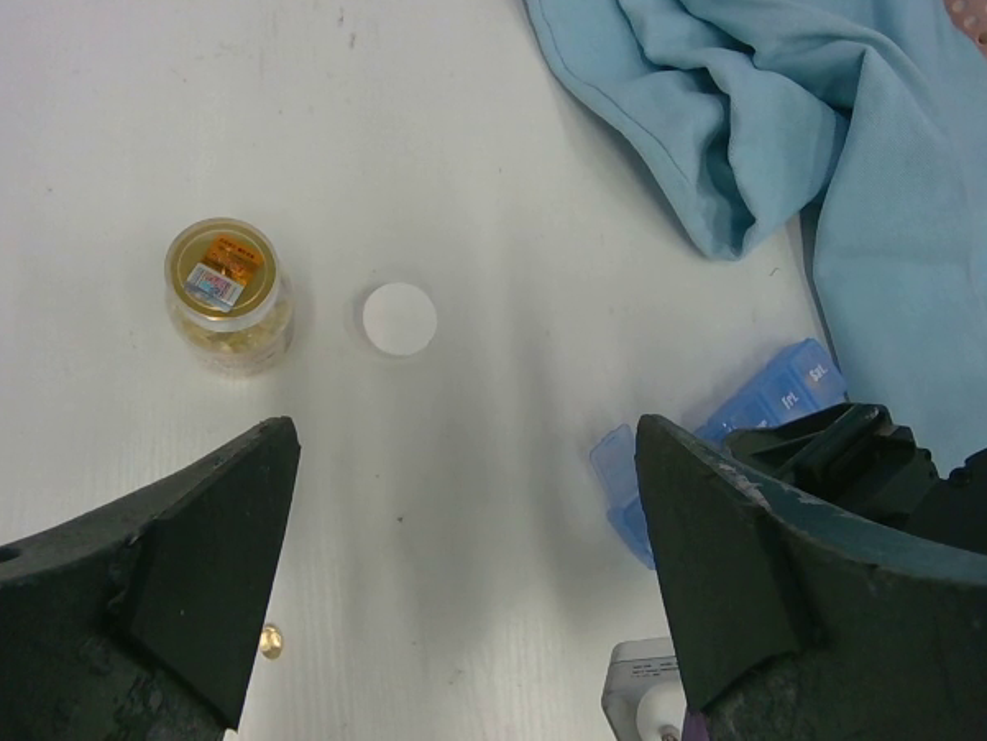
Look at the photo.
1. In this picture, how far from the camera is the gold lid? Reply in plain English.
22.6cm, roughly.
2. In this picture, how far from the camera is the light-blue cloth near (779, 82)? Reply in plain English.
37.9cm, roughly.
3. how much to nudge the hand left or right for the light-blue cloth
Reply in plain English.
From here, 18.7cm right.
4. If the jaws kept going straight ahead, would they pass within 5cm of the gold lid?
no
